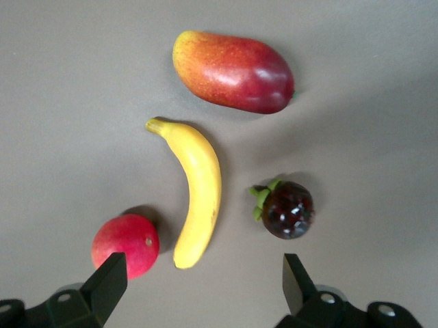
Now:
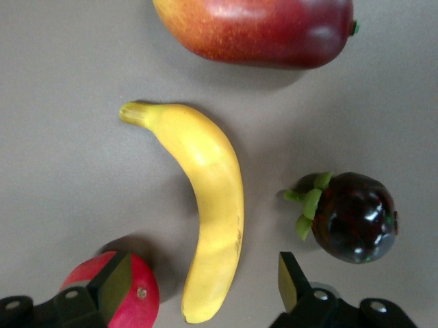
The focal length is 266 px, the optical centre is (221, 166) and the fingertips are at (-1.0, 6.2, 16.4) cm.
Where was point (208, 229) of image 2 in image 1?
[194, 207]
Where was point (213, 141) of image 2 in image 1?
[203, 152]
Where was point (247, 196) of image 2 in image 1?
[225, 188]
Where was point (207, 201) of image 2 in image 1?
[195, 188]
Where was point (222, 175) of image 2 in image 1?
[206, 173]
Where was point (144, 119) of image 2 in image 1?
[161, 131]
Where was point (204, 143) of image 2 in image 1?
[197, 153]
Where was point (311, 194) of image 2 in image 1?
[262, 192]
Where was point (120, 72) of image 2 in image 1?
[148, 97]
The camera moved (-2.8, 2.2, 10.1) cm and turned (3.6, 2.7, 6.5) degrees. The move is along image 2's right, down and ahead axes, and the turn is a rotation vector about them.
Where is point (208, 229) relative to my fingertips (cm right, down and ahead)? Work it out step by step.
Same point in image 1: (194, 207)
Lens distortion: small
With the camera's turn undone = (194, 207) rotated by (-3.6, -2.7, -6.5) degrees = (187, 228)
Disparity in x = 187 - 208 = -21 px
Pixels from centre = 187 - 221 = -34 px
Depth = (focal length × move right - pixels from centre × move ahead) / disparity = (266 × (-2.8) - (-34) × 10.1) / (-21) = (-744.8 - (-343.4)) / (-21) = -401.4 / (-21) = 19.1 cm
Right of the camera = (x - centre x) × depth / focal length = (208 - 221) × 19.1 / 266 = -0.9 cm
Down from the camera = (y - centre y) × depth / focal length = (229 - 166) × 19.1 / 266 = 4.5 cm
Offset = (right, down, depth) - fingertips = (-0.9, 4.5, 19.1) - (-1.0, 6.2, 16.4) = (0.1, -1.7, 2.7) cm
Is that point where the fingertips would close? no
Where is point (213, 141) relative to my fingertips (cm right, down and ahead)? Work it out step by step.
Same point in image 1: (203, 152)
Lens distortion: small
With the camera's turn undone = (203, 152) rotated by (-3.6, -2.7, -6.5) degrees = (190, 172)
Disparity in y = 172 - 141 = 31 px
Pixels from centre = 172 - 166 = 6 px
Depth = (focal length × move down - pixels from centre × move ahead) / disparity = (266 × 2.2 - 6 × 10.1) / 31 = (585.2 - 60.6) / 31 = 524.6 / 31 = 16.9 cm
Right of the camera = (x - centre x) × depth / focal length = (213 - 221) × 16.9 / 266 = -0.5 cm
Down from the camera = (y - centre y) × depth / focal length = (141 - 166) × 16.9 / 266 = -1.6 cm
Offset = (right, down, depth) - fingertips = (-0.5, -1.6, 16.9) - (-1.0, 6.2, 16.4) = (0.5, -7.8, 0.5) cm
Is that point where the fingertips would close? no
